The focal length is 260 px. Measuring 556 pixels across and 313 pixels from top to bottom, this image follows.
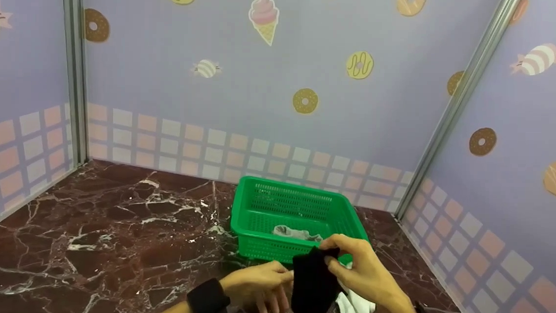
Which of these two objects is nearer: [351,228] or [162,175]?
[351,228]

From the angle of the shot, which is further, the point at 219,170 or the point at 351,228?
the point at 219,170

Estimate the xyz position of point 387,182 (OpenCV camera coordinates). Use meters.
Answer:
(0.435, 0.103, 1.012)

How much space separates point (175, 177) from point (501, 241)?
0.984m

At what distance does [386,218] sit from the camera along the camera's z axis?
0.981 meters

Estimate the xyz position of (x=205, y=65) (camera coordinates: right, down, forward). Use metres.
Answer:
(-0.229, -0.288, 0.819)

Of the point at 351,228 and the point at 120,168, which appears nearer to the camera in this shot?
the point at 351,228

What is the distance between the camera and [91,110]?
2.823 feet

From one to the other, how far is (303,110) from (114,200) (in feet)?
2.059

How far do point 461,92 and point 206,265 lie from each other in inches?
37.38

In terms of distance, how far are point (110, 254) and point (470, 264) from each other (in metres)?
0.938

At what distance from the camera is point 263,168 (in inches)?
38.18

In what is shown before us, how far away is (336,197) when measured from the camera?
0.827 metres

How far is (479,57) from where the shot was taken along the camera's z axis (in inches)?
31.97

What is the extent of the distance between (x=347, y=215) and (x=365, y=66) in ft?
1.590

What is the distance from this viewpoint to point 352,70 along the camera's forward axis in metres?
0.845

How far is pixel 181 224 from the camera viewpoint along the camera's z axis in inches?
27.44

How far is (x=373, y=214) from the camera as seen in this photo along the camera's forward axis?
3.232 feet

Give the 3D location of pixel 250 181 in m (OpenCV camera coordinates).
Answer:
(-0.083, 0.077, 0.784)

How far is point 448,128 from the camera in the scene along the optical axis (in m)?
0.894

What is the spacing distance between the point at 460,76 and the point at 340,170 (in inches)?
20.32
